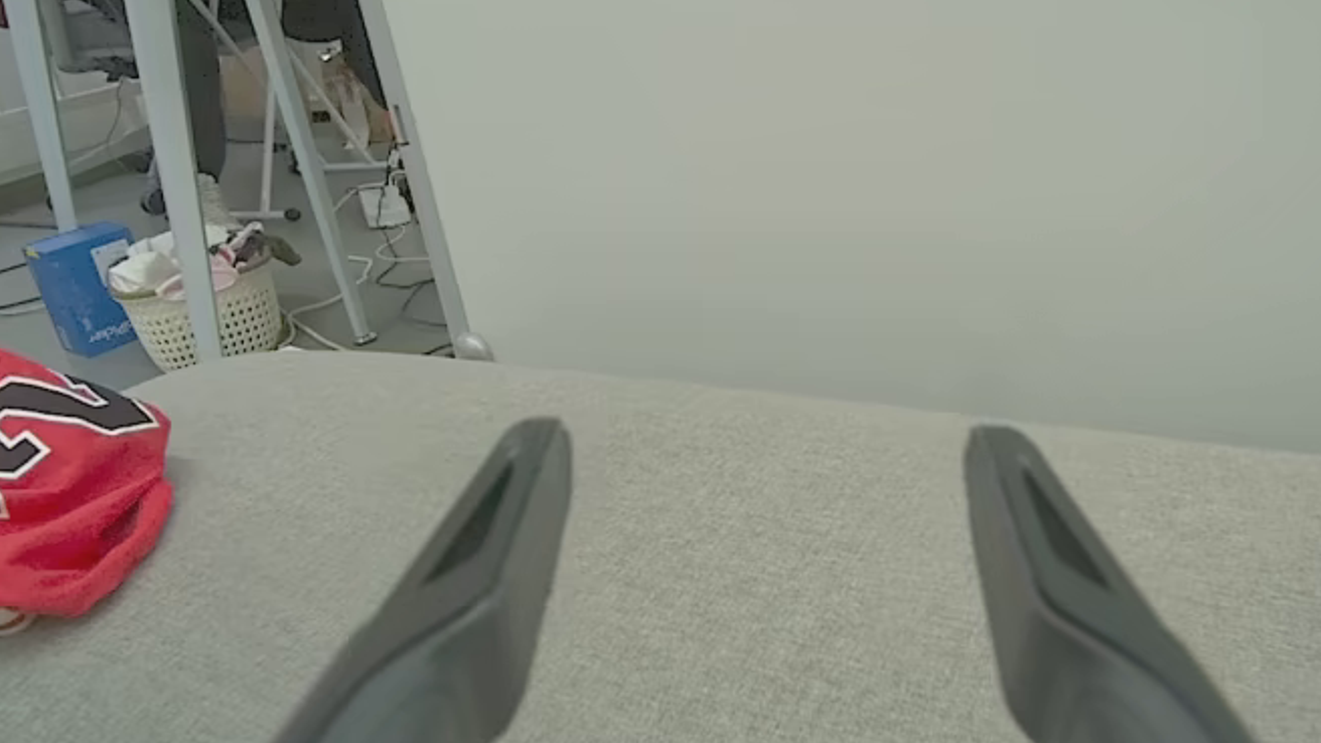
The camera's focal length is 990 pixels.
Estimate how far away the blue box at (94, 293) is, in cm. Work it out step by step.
Physical size ≈ 20.9 cm
Edges: (73, 230), (112, 347)
Apparent size = √((112 − 73)² + (347 − 230)²) = 123 px
Depth = focal length × physical size ÷ apparent size = 990 × 20.9 ÷ 123 = 168.2 cm
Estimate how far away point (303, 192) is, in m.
2.460
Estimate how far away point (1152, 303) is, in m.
0.599
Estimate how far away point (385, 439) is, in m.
0.480
